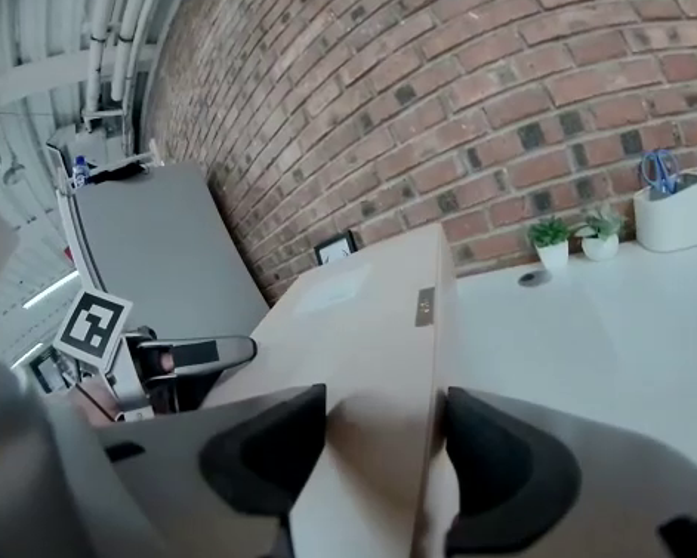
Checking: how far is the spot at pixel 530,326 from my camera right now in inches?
9.0
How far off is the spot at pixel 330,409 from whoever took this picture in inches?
4.1
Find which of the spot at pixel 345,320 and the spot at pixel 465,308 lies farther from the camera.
spot at pixel 465,308
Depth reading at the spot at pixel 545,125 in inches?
9.6
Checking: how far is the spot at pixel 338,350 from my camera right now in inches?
5.1
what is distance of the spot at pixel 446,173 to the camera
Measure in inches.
15.5
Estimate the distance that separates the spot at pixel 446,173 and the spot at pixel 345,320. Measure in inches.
15.6
